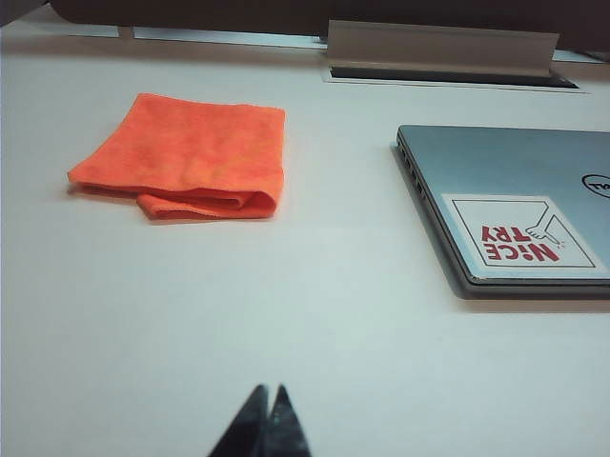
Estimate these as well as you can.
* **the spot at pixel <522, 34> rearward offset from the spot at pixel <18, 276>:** 404 mm
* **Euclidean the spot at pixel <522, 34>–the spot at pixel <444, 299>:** 581 mm
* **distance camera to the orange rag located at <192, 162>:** 377 mm
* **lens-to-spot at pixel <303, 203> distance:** 363 mm
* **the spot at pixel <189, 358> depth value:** 238 mm
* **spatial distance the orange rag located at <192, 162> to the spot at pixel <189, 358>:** 193 mm
